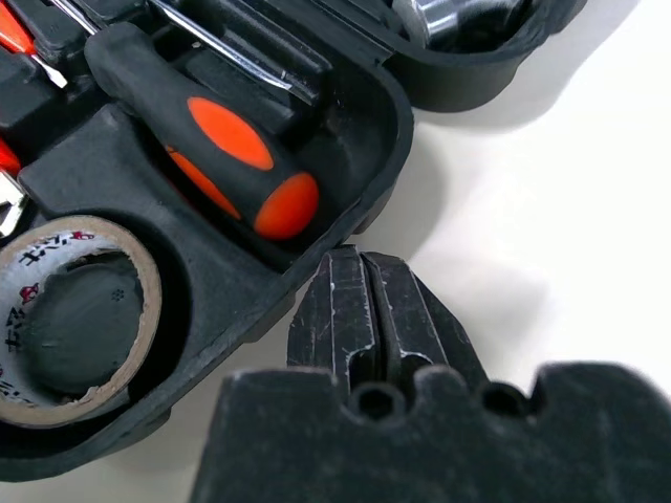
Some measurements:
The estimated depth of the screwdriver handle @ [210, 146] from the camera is 12.1 centimeters.
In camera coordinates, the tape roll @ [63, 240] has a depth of 13.1 centimeters.
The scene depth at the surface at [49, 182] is 13.6 centimeters.
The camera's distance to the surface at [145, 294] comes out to 12.4 centimeters.
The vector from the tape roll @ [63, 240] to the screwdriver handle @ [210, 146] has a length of 5.7 centimeters.
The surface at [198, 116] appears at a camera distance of 12.4 centimeters.
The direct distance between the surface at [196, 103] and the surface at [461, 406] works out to 11.1 centimeters.
